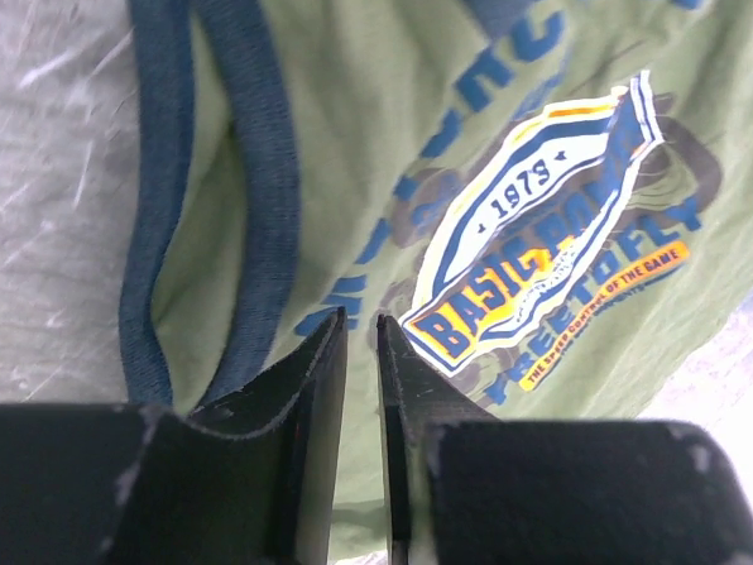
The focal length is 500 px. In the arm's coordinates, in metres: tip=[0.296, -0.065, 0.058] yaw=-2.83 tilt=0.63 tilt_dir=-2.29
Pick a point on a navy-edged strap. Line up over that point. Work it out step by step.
Navy-edged strap: at (159, 12)
Spot straight below the gripper: (329, 288)
Gap right in the picture ≈ -0.032 m
Gap up in the picture ≈ 0.083 m
Picture right, in the arm's axes = (cos(yaw), sin(yaw)) = (cos(-2.83), sin(-2.83)) = (-0.952, -0.307)
Picture up, in the arm's axes = (-sin(yaw), cos(yaw)) = (0.307, -0.952)
Move = gap right × picture right + gap up × picture up = -0.032 × (-0.952, -0.307) + 0.083 × (0.307, -0.952) = (0.056, -0.069) m
Target = tip + move = (0.296, -0.065) + (0.056, -0.069) = (0.352, -0.134) m
Distance to move = √(0.056² + (-0.069)²) = 0.089 m
Already lined up (within 0.02 m)? 0.089 ≥ 0.02, so no
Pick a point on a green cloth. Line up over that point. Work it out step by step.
Green cloth: at (575, 292)
Spot straight below the gripper: (329, 288)
Gap right in the picture ≈ 0.174 m
Gap up in the picture ≈ -0.081 m
Picture right, in the arm's axes = (cos(yaw), sin(yaw)) = (cos(-2.83), sin(-2.83)) = (-0.952, -0.307)
Picture up, in the arm's axes = (-sin(yaw), cos(yaw)) = (0.307, -0.952)
Move = gap right × picture right + gap up × picture up = 0.174 × (-0.952, -0.307) + (-0.081) × (0.307, -0.952) = (-0.191, 0.024) m
Target = tip + move = (0.296, -0.065) + (-0.191, 0.024) = (0.105, -0.041) m
Distance to move = √((-0.191)² + 0.024²) = 0.193 m
Already lined up (within 0.02 m)? 0.193 ≥ 0.02, so no
